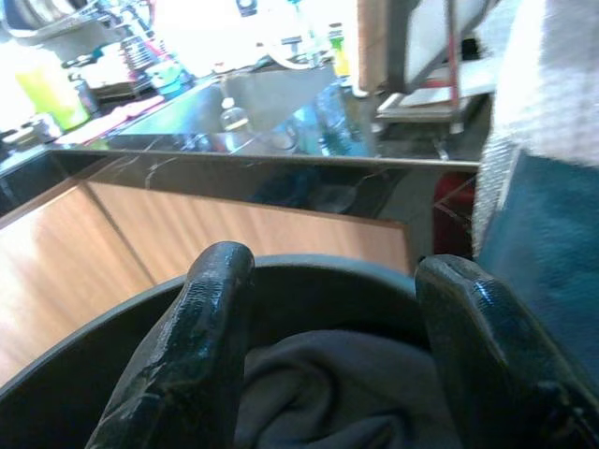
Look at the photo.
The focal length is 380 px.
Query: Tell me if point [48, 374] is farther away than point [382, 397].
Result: yep
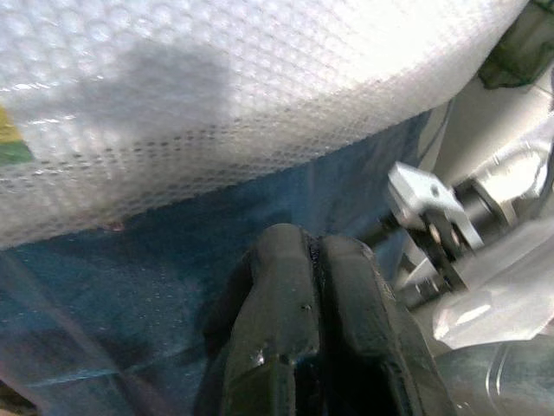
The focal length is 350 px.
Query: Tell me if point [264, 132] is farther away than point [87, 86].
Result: yep
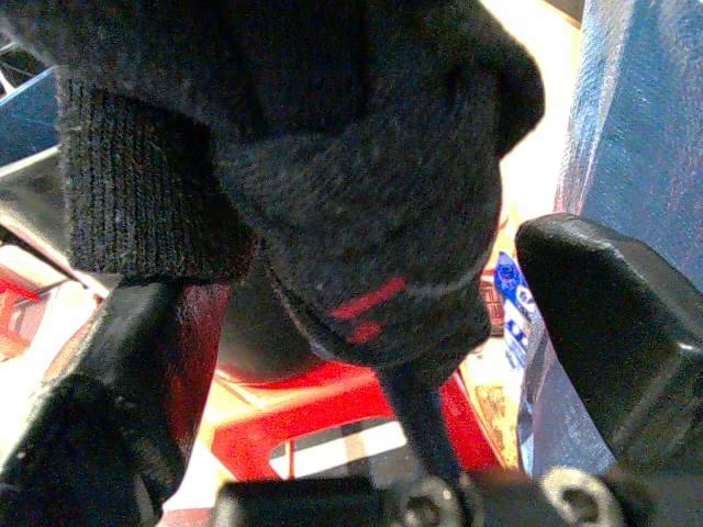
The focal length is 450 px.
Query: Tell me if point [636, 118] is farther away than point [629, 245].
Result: yep
